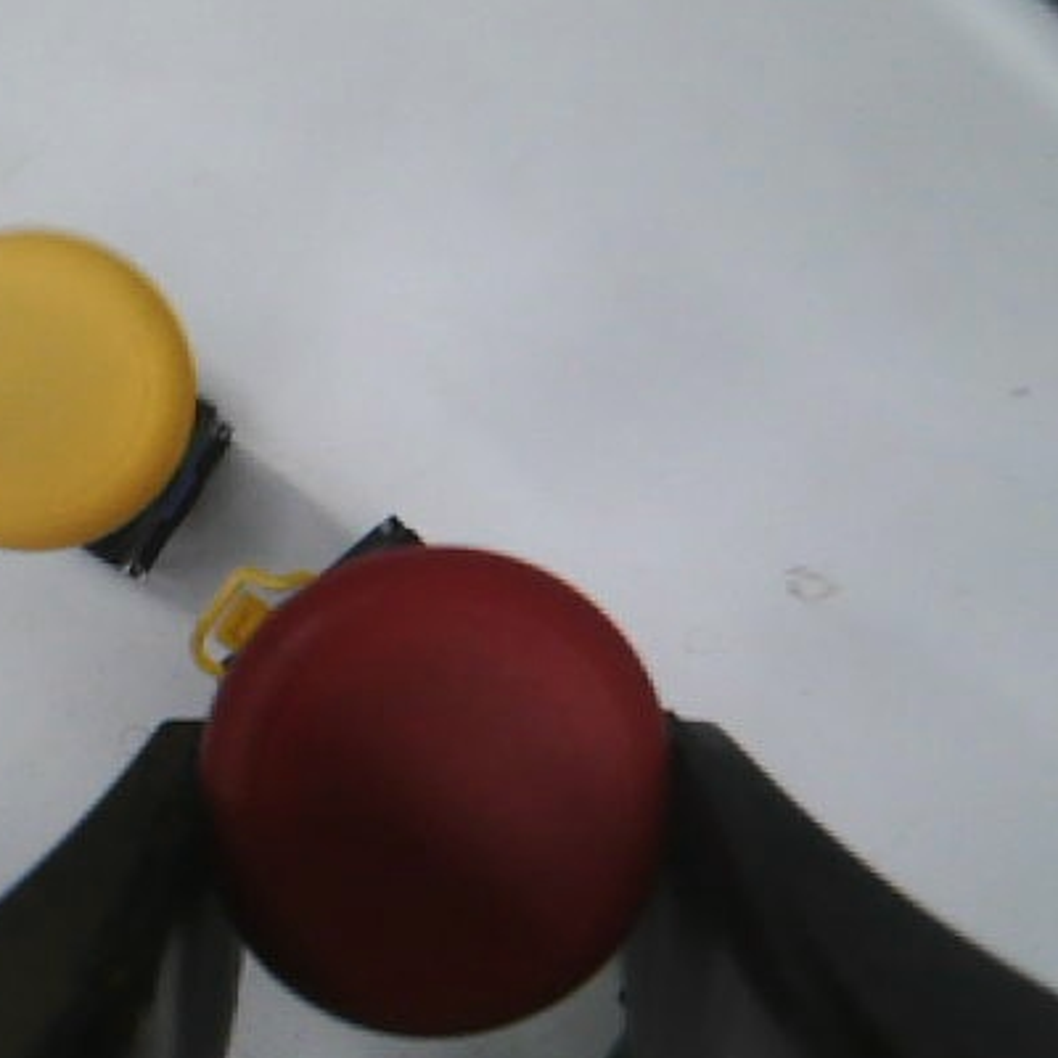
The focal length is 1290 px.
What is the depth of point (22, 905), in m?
0.087
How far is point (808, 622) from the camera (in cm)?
24.8
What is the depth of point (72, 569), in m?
0.233
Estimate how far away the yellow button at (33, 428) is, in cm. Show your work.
True span ≈ 3.9 cm
Edge pixels: (33, 234), (33, 548)
Span in pixels = 548 − 234 = 314 px
Depth = focal length × true span / span in pixels = 1290 × 3.9 / 314 = 16.0 cm
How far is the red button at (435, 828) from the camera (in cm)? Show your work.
True span ≈ 3.9 cm
Edge pixels: (435, 548), (435, 1032)
Span in pixels = 1032 − 548 = 484 px
Depth = focal length × true span / span in pixels = 1290 × 3.9 / 484 = 10.4 cm
